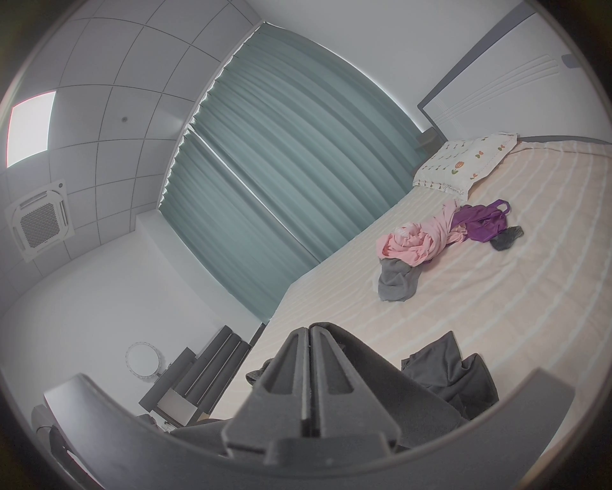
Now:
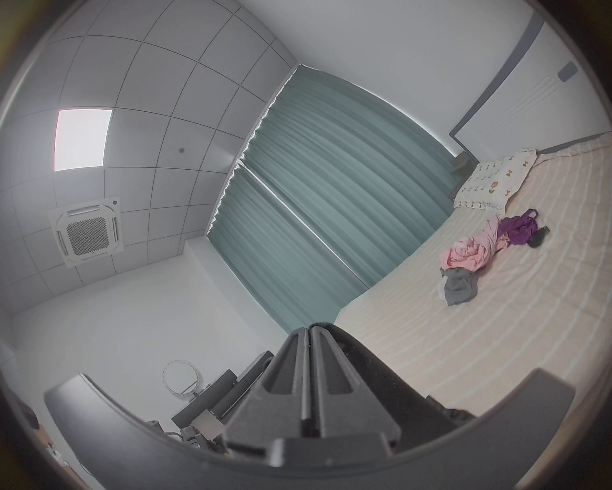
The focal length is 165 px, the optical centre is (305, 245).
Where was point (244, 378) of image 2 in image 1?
[203, 355]
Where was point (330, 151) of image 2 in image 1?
[285, 115]
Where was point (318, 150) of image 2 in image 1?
[272, 114]
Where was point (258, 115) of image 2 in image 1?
[211, 75]
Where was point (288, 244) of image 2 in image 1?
[239, 217]
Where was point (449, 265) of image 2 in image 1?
[385, 255]
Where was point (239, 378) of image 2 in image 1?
[198, 355]
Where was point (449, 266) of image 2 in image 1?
[385, 256]
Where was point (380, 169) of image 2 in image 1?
[337, 138]
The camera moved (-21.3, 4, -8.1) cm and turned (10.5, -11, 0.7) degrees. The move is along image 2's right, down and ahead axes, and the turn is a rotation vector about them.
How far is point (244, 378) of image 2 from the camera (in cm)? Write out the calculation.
Match in image 1: (203, 355)
Lens distortion: too large to triangulate
Estimated depth ≈ 175.0 cm
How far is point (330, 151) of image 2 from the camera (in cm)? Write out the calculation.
Match in image 1: (285, 115)
Lens distortion: too large to triangulate
Estimated depth ≈ 170.5 cm
